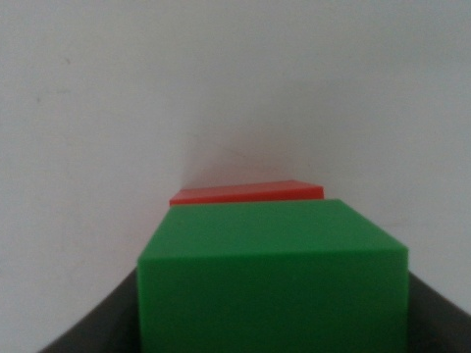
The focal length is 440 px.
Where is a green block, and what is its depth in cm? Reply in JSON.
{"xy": [274, 273], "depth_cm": 8.6}
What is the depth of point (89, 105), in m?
0.184
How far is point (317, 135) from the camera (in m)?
0.194
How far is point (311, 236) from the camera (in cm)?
10.0
